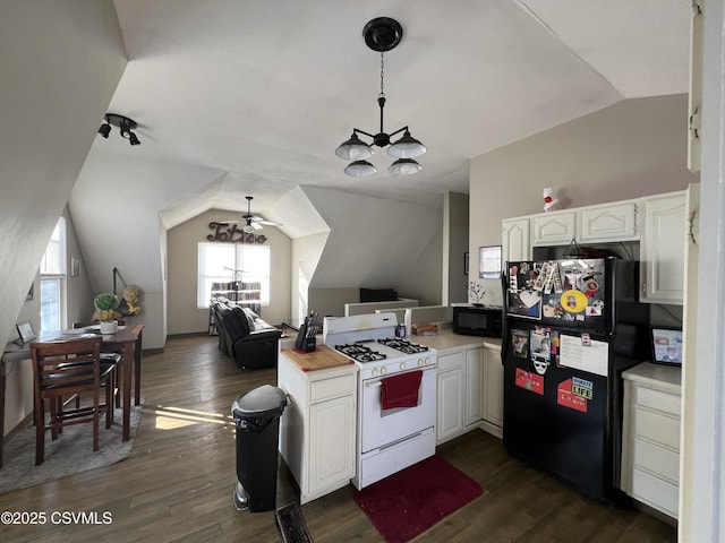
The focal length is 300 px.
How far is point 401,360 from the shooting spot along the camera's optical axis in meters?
2.26

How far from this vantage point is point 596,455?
2.00 m

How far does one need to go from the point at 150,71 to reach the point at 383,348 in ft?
8.64

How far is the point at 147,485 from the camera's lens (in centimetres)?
214

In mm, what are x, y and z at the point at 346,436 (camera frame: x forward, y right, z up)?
(2064, -112, -1120)

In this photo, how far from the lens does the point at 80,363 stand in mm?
2404

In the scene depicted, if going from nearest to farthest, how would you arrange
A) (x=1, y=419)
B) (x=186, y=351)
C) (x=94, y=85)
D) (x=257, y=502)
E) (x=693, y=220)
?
(x=693, y=220), (x=94, y=85), (x=257, y=502), (x=1, y=419), (x=186, y=351)

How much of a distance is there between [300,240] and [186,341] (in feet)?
10.6

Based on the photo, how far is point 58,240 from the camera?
383cm

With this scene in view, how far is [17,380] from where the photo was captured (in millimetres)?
2730

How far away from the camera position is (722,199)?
0.47m

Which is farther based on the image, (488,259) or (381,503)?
(488,259)

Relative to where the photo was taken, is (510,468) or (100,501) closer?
(100,501)

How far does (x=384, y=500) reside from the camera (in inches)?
80.4

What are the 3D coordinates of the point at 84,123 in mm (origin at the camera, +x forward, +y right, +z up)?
(1609, -1473, 783)

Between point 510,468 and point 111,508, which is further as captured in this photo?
point 510,468

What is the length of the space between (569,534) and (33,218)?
11.5 ft

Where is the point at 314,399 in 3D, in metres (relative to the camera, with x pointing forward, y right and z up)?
(1.94, -0.31, -0.82)

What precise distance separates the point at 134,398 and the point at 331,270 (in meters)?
4.17

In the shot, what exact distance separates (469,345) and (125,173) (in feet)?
14.7

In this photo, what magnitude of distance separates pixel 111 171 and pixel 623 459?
5.66 m

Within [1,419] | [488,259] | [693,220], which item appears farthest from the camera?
[488,259]

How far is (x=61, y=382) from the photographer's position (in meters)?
2.36
